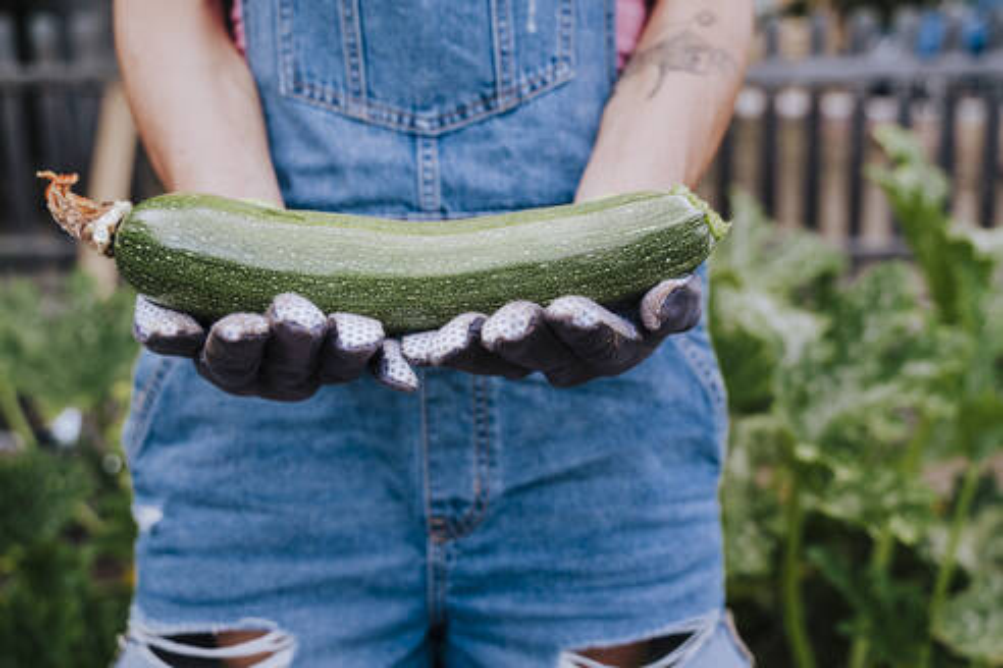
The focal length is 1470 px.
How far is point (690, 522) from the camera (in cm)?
83.9
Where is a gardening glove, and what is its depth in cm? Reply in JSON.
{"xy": [559, 337], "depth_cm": 71.8}
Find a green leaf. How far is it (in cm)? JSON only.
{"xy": [932, 231], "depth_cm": 137.2}
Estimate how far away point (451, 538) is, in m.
0.818
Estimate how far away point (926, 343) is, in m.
1.313
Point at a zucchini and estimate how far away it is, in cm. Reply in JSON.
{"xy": [388, 253], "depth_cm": 80.9}
